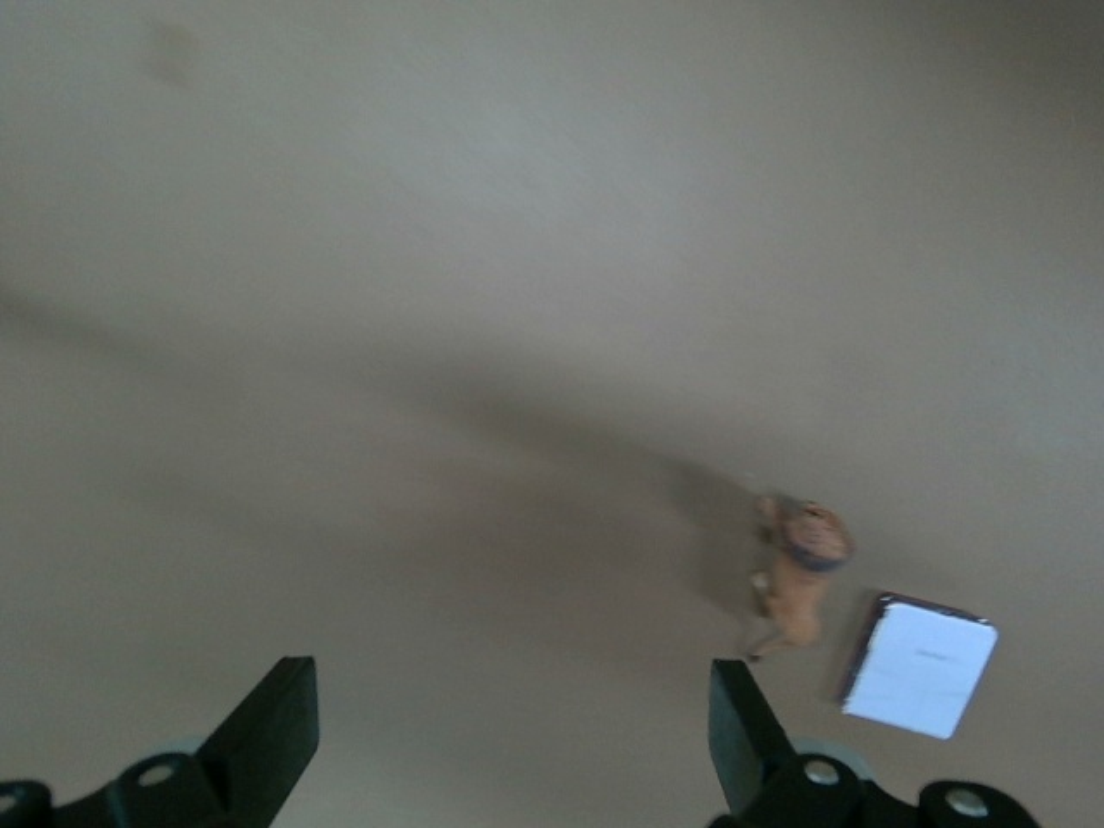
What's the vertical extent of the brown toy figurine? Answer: around 7.5 centimeters
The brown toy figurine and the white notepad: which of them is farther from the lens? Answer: the white notepad
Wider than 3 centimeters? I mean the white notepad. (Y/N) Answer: Y
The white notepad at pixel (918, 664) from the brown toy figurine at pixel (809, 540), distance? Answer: around 17.1 centimeters
